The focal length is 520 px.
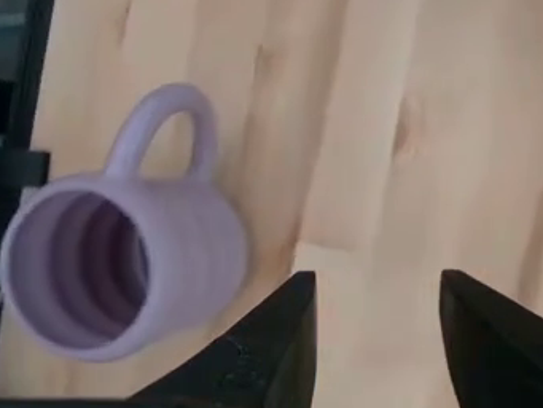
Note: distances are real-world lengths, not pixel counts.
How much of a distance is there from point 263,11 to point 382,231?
153 mm

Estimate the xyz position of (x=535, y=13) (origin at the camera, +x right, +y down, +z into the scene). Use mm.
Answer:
(149, -107, 273)

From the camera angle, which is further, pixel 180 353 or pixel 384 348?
pixel 180 353

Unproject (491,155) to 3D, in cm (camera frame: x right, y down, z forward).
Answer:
(12.5, -2.8, 28.0)

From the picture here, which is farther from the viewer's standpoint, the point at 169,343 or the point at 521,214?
the point at 169,343

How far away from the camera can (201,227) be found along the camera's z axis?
0.847ft

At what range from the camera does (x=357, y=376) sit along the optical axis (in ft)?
0.99

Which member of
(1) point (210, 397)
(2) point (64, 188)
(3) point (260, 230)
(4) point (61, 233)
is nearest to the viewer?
(1) point (210, 397)

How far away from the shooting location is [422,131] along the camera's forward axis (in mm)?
291

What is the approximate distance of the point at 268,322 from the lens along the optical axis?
0.08 meters

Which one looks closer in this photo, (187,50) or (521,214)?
(521,214)

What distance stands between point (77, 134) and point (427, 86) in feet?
0.75

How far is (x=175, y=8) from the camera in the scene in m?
0.34

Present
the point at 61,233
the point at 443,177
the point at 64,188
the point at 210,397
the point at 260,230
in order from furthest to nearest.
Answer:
the point at 260,230
the point at 443,177
the point at 61,233
the point at 64,188
the point at 210,397

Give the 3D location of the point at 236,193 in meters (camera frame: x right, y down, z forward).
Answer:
(-0.020, -0.006, 0.324)

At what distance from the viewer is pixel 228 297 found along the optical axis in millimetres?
300

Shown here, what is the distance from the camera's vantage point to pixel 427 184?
0.952 feet

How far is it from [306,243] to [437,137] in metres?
0.10

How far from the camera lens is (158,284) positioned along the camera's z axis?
0.701 feet

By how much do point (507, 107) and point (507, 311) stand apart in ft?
0.76

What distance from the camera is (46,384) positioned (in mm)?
364

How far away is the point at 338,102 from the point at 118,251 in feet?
0.50

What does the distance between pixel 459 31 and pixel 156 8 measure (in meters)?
0.19
